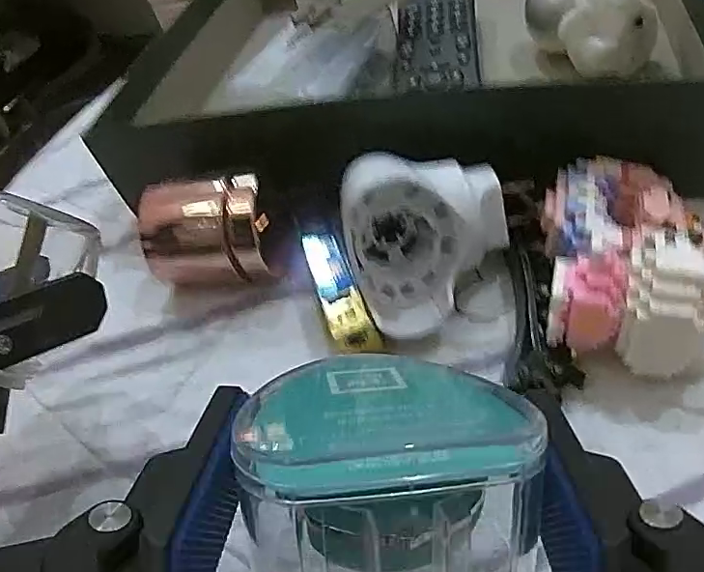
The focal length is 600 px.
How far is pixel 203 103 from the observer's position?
344 mm

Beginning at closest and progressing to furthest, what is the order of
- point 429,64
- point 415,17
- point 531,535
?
point 531,535
point 429,64
point 415,17

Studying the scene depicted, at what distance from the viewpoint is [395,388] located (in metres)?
0.11

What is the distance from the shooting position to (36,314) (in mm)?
147

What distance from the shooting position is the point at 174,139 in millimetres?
241

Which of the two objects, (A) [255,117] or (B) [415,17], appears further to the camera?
(B) [415,17]

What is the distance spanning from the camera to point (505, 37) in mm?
305

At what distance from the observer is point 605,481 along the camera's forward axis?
0.273 ft

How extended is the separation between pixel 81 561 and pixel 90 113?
39.2cm

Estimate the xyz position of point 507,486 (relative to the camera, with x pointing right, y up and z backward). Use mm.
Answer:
(24, -32, -89)

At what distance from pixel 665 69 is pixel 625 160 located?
10.0 cm

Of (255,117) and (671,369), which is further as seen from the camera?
(255,117)

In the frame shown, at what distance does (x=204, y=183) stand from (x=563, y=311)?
0.14 metres

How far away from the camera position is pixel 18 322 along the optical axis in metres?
0.14

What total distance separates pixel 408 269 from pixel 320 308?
0.143 ft

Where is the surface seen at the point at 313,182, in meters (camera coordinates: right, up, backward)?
(-0.016, 0.043, -0.243)

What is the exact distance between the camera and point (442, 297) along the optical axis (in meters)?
0.19

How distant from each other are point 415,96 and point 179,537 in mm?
165

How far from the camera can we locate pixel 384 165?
193 millimetres

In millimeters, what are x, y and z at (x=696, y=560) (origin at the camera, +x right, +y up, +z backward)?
(44, -37, -62)

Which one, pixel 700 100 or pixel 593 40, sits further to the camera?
pixel 593 40

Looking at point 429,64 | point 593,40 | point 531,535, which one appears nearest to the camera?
point 531,535
